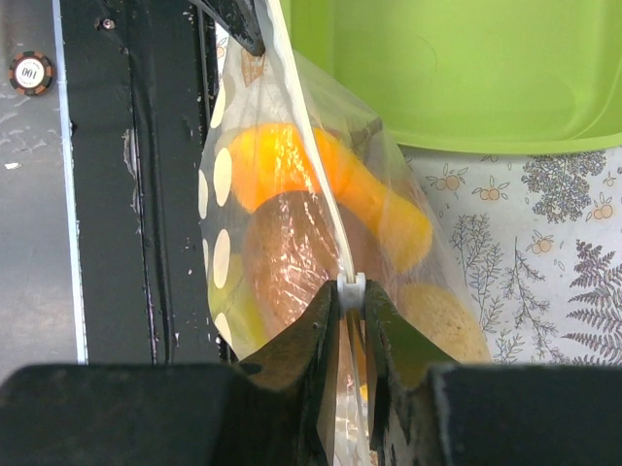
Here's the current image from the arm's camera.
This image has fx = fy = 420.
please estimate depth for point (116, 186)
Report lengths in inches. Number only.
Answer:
15.4
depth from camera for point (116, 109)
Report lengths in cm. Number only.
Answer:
39.3
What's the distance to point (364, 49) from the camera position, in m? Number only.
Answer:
0.362
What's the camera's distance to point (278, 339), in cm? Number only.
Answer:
9.3
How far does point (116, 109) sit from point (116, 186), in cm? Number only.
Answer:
6.9
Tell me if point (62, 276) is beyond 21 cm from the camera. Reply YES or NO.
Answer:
YES
